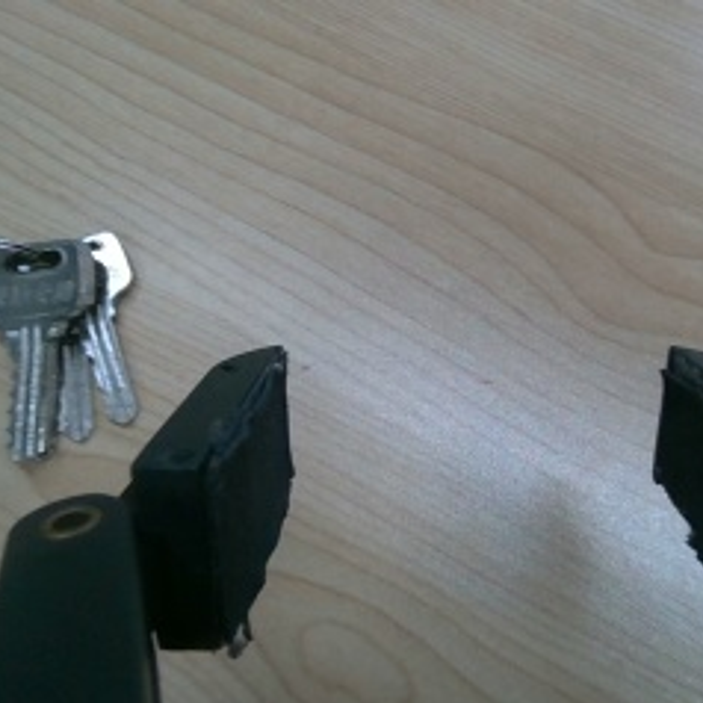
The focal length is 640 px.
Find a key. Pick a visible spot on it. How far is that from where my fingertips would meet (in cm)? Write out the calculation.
Where the fingertips would meet: pixel (469, 391), depth ≈ 11.2 cm
Key: pixel (39, 287), depth ≈ 14.9 cm
Ahead = object depth - fingertip depth = 14.9 - 11.2 = 3.7 cm
Right of the fingertips ≈ -9.7 cm
Down from the fingertips ≈ -2.2 cm
Straight-line distance = √(ahead² + right² + down²) = √(3.7² + (-9.7)² + (-2.2)²) = 10.6 cm
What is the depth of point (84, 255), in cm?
15.4
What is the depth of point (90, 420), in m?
0.148
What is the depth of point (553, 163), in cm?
17.4
